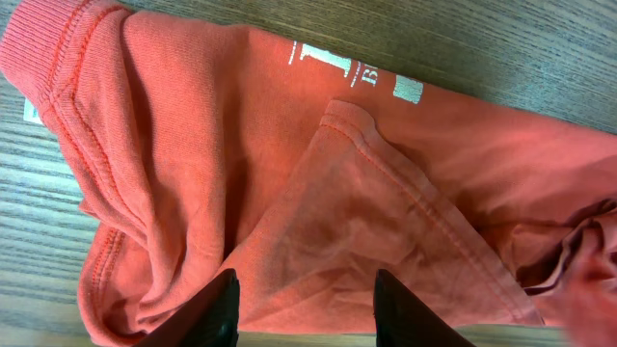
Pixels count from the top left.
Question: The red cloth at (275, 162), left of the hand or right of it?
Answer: Left

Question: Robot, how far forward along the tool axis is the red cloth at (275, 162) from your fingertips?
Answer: 0.068m

